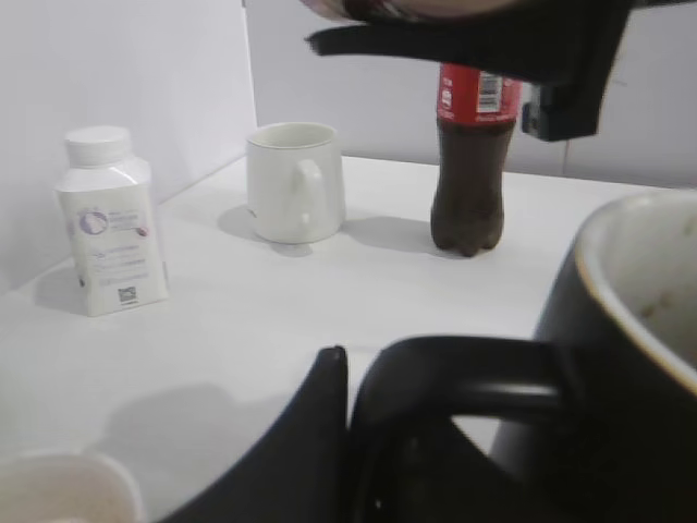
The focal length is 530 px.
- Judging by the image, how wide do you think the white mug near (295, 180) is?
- I'd put it at 8.6 cm.
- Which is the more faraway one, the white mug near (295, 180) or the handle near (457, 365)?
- That would be the white mug.
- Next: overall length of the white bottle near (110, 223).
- Looks like 12.9 cm.
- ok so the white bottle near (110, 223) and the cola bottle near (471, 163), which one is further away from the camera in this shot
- That's the cola bottle.
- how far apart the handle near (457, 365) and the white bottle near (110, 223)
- Around 33.6 cm.
